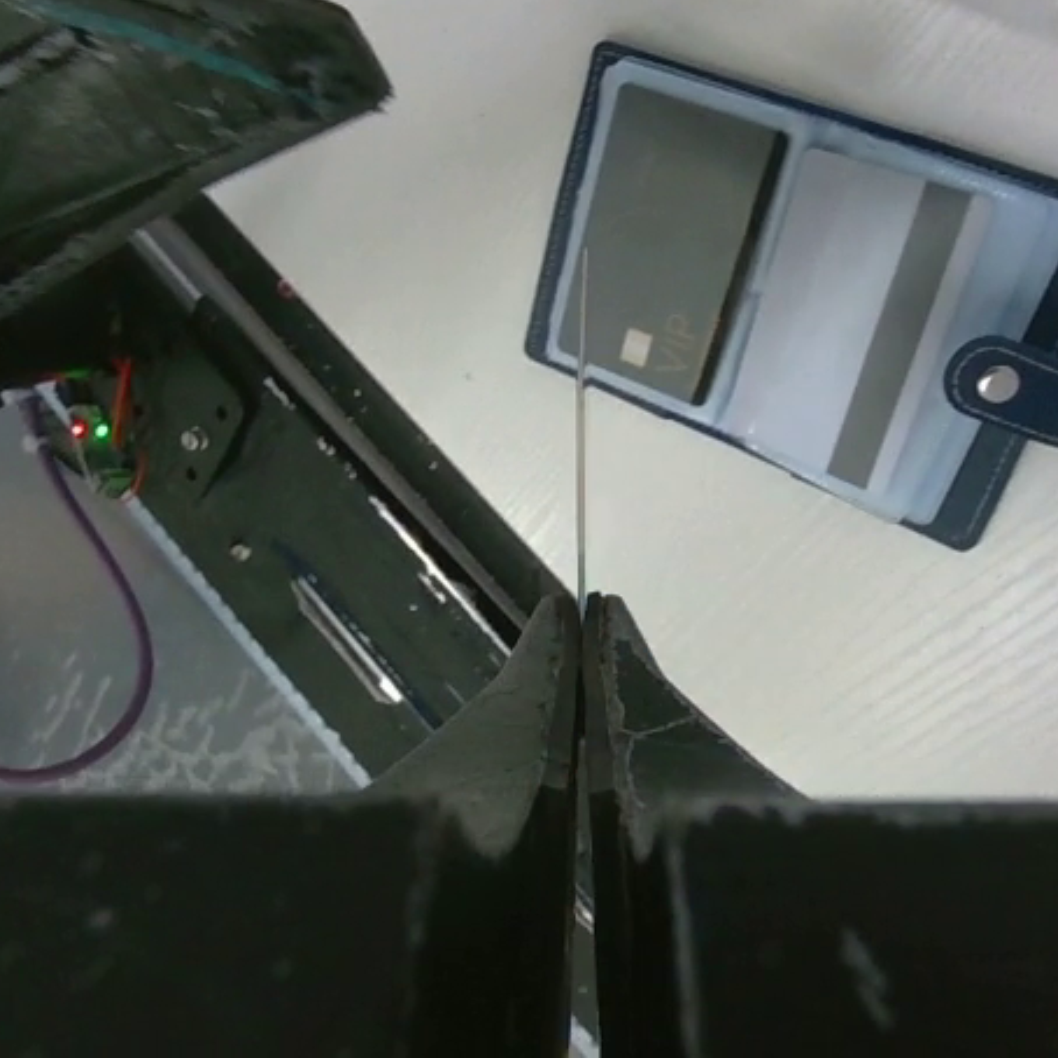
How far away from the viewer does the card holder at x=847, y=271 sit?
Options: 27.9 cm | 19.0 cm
27.9 cm
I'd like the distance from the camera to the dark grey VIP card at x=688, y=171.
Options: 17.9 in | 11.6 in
11.6 in
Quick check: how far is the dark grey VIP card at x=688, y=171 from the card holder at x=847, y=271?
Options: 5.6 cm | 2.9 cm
5.6 cm
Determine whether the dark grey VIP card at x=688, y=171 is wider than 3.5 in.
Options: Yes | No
No
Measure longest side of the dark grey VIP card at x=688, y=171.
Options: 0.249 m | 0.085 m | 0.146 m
0.085 m
